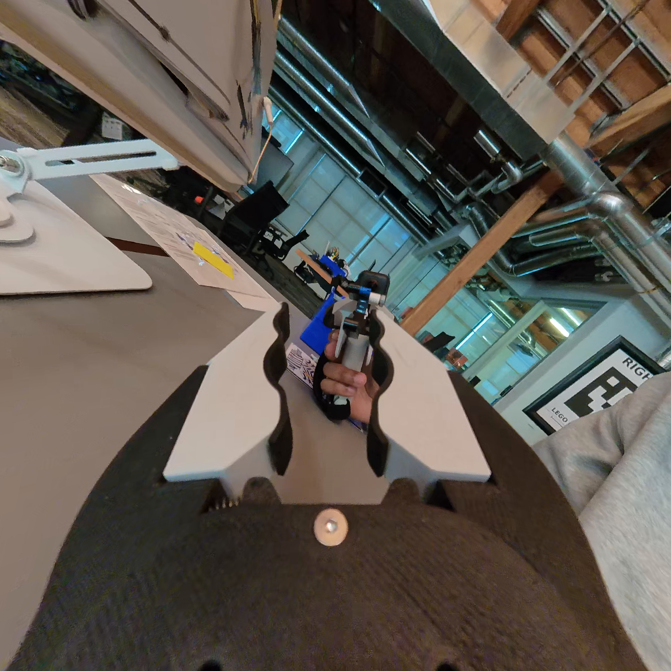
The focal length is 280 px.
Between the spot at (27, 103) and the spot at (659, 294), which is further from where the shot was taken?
spot at (27, 103)
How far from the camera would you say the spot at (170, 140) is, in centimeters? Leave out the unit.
16
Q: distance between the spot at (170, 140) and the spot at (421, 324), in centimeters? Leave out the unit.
300
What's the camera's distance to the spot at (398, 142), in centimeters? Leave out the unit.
427
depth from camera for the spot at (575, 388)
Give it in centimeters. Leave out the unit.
76
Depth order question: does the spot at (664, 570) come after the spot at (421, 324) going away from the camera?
Nope
